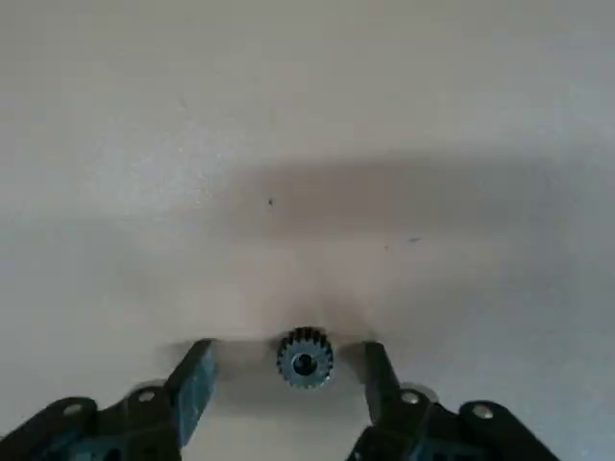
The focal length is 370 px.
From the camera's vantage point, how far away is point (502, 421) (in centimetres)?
9.3

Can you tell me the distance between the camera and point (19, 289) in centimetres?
15.4

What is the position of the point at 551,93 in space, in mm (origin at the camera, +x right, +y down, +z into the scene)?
(90, -53, 137)

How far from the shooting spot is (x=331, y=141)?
14.2 cm

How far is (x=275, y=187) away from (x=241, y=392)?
0.285 ft

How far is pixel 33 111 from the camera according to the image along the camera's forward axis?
5.72 inches

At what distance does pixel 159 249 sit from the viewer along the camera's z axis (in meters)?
0.150

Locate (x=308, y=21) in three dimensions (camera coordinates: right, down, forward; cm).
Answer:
(0.0, -8.0, 13.7)

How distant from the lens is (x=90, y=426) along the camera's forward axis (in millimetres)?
98

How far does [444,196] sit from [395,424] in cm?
8.7

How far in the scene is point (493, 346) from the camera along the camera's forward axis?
0.150 m

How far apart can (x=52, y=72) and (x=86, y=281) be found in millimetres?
83

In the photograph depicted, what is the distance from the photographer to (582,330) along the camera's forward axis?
14.8 centimetres

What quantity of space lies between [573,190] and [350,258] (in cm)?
8.9

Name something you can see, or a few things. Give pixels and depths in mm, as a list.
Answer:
- small dark toothed metal gear (305, 358): 147 mm
